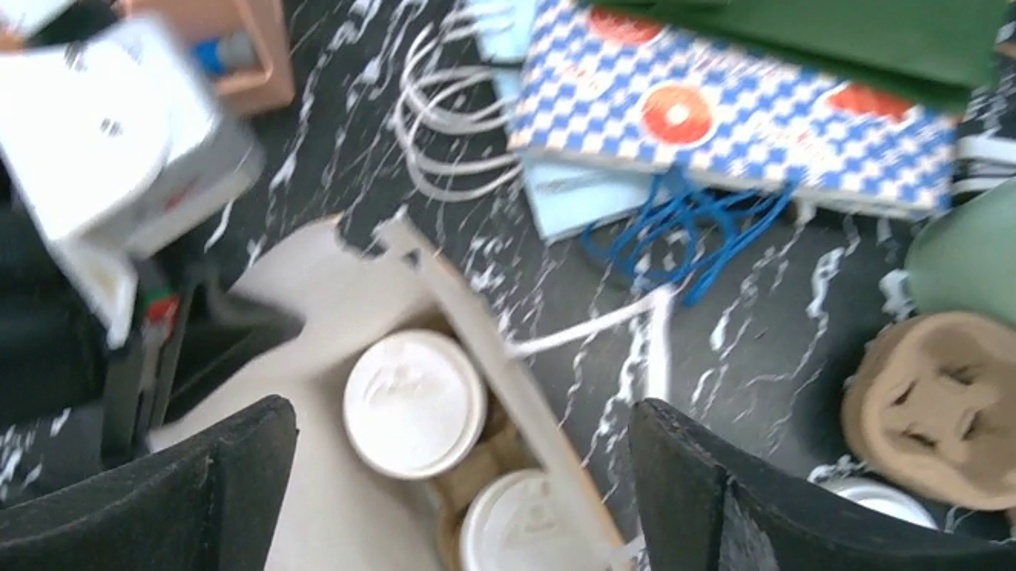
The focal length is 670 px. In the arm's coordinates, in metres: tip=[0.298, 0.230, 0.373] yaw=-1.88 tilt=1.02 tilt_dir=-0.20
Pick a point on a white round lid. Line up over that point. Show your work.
White round lid: pixel (416, 393)
Where the gripper would land: (558, 419)
Error right in the image ≈ -0.075 m
Error up in the image ≈ 0.015 m
Image right, in the arm's axes = (cos(yaw), sin(yaw)) = (cos(-1.88), sin(-1.88)) = (-0.304, -0.953)
Image up, in the arm's axes = (-sin(yaw), cos(yaw)) = (0.953, -0.304)
Move = error right · image right + error up · image up = -0.075 · (-0.304, -0.953) + 0.015 · (0.953, -0.304) = (0.037, 0.067) m
Target = tip + move = (0.298, 0.230) + (0.037, 0.067) = (0.335, 0.297) m
Distance to move = √(0.037² + 0.067²) = 0.077 m
Lined up before the move (within 0.02 m)? 0.077 ≥ 0.02, so no
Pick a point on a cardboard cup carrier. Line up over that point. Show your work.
Cardboard cup carrier: pixel (430, 513)
Where the gripper would land: (558, 419)
Error right in the image ≈ -0.087 m
Error up in the image ≈ -0.065 m
Image right, in the arm's axes = (cos(yaw), sin(yaw)) = (cos(-1.88), sin(-1.88)) = (-0.304, -0.953)
Image up, in the arm's axes = (-sin(yaw), cos(yaw)) = (0.953, -0.304)
Move = error right · image right + error up · image up = -0.087 · (-0.304, -0.953) + (-0.065) · (0.953, -0.304) = (-0.035, 0.103) m
Target = tip + move = (0.298, 0.230) + (-0.035, 0.103) = (0.263, 0.333) m
Distance to move = √((-0.035)² + 0.103²) = 0.109 m
Lined up before the move (within 0.02 m)? 0.109 ≥ 0.02, so no
